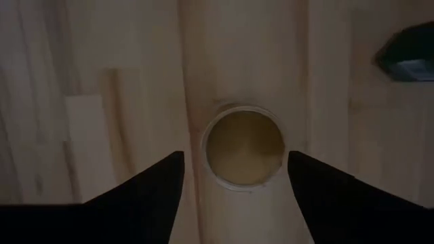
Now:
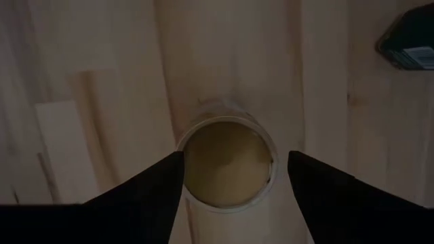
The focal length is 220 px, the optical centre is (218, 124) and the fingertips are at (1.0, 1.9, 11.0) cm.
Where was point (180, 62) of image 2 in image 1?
[198, 64]
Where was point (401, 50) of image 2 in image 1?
[396, 63]
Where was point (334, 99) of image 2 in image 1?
[337, 104]
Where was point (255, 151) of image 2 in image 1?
[268, 141]
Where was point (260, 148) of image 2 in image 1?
[273, 138]
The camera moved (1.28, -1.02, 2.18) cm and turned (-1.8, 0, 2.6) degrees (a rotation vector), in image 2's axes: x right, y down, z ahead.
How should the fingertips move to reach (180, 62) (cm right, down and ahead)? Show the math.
Same point in image 1: (198, 64)
Lens distortion: small
With the camera's turn undone = (198, 64) rotated by (1.8, 0, -2.6) degrees = (195, 57)
Shift in x = 195 - 180 = 15 px
Pixels from centre = 195 - 218 = -23 px
Depth = (focal length * move right - pixels from centre * move ahead) / shift = (220 * 1.28 - (-23) * 2.18) / 15 = (281.6 - (-50.14)) / 15 = 331.74 / 15 = 22.1 cm
Right of the camera = (x - centre x) * depth / focal length = (180 - 218) * 22.1 / 220 = -3.8 cm
Down from the camera = (y - centre y) * depth / focal length = (62 - 124) * 22.1 / 220 = -6.2 cm
From the fingertips = (right, down, depth) - fingertips = (-3.8, -6.2, 22.1) - (1.0, 1.9, 11.0) = (-4.8, -8.1, 11.1) cm
Is that point where the fingertips would close? no
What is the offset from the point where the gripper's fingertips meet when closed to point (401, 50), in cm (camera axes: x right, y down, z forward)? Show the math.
Same point in image 1: (396, 63)
Lens distortion: small
With the camera's turn undone = (396, 63) rotated by (1.8, 0, -2.6) degrees = (395, 47)
Shift in x = 395 - 401 = -6 px, too small to triangulate
Estimated depth ~ 19.5 cm
Right of the camera ~ 16.4 cm
Down from the camera ~ -6.6 cm
From the fingertips = (right, down, depth) - fingertips = (16.4, -6.6, 19.5) - (1.0, 1.9, 11.0) = (15.4, -8.5, 8.5) cm
Is that point where the fingertips would close? no
